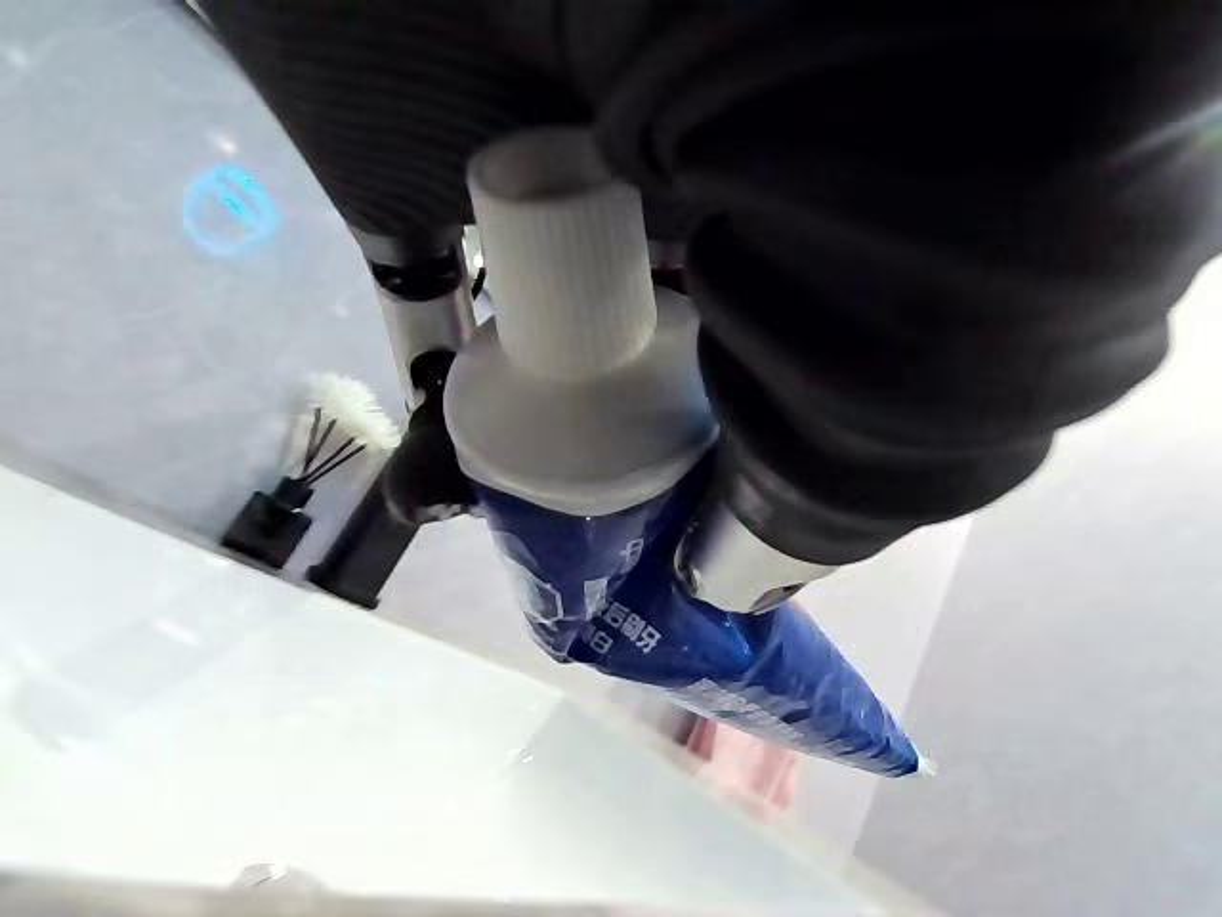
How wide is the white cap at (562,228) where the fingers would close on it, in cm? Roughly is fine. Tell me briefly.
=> The breadth of the white cap at (562,228) is about 2 cm.
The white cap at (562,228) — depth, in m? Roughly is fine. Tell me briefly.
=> From the viewpoint of this photo, the white cap at (562,228) is 0.07 m away.
